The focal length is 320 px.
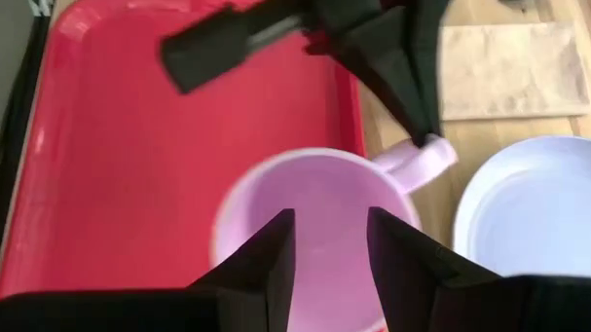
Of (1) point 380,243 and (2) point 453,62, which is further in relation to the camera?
(2) point 453,62

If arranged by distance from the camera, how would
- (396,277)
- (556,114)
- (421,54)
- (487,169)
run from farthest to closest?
(556,114)
(487,169)
(421,54)
(396,277)

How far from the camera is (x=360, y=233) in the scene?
0.147 m

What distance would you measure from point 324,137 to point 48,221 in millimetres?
304

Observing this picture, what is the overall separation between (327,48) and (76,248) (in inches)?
12.92

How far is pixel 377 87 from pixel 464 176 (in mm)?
251

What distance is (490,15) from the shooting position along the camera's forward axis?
1.324 feet

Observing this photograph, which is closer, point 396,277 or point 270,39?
point 396,277

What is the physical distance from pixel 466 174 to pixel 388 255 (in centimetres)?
31.1

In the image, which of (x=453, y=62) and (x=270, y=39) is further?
(x=453, y=62)

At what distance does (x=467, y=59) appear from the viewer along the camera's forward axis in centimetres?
37.8

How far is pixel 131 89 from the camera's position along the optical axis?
376 millimetres

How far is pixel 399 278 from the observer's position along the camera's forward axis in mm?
75

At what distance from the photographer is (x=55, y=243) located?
0.323 meters

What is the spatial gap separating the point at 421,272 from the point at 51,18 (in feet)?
1.700

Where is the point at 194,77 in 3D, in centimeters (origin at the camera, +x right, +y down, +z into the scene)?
(-3.7, -3.2, 11.6)

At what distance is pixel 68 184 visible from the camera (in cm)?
34.4

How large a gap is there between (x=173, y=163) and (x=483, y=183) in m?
0.330

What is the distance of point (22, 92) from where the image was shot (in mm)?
373

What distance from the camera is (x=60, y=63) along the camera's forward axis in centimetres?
37.4

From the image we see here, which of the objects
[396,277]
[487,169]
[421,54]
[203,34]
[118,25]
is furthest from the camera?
[118,25]

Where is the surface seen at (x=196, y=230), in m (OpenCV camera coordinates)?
(-0.103, 0.067, 0.329)

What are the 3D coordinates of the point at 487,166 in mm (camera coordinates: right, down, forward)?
(195, 1, 316)
